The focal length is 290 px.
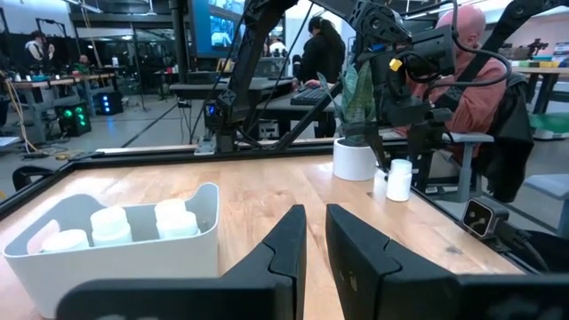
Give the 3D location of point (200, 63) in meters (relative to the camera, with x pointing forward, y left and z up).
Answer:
(1.283, 0.386, 0.444)

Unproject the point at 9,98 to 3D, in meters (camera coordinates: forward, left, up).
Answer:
(3.333, 3.244, 0.756)

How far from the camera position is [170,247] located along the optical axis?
281mm

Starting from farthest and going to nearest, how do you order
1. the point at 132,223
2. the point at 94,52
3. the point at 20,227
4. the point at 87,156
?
the point at 94,52
the point at 87,156
the point at 20,227
the point at 132,223

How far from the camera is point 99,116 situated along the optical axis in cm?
455.0

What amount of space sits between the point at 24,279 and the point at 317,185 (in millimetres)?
463

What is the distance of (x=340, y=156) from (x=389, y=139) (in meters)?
0.269

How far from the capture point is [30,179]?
62.3cm

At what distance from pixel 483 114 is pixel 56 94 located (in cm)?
449.0

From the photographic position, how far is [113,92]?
4153mm

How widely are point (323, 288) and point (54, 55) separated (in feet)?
15.268

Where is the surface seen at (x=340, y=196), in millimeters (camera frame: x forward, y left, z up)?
(553, -102, -64)

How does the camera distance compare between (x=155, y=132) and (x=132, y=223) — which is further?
(x=155, y=132)

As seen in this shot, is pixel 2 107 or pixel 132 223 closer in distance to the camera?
pixel 132 223

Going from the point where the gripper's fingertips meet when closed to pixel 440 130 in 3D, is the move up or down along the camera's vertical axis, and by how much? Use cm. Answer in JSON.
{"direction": "up", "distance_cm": 7.5}

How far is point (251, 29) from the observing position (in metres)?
0.599

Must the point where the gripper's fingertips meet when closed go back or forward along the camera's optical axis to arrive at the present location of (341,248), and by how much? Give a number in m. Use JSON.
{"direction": "back", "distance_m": 0.026}

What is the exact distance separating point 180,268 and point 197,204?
12.6cm

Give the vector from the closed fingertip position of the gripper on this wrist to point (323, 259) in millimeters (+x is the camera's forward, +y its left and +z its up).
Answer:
(265, -37, -107)

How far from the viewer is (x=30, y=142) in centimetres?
340.4

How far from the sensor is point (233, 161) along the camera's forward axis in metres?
0.755

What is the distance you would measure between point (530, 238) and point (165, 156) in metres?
0.743

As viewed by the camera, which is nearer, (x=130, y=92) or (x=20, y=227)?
(x=20, y=227)

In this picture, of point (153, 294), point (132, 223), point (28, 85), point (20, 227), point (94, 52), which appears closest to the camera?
point (153, 294)

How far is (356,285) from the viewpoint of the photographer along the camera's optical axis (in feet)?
0.241

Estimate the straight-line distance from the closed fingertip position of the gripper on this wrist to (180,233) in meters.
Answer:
0.239

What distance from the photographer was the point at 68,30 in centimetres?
381.6
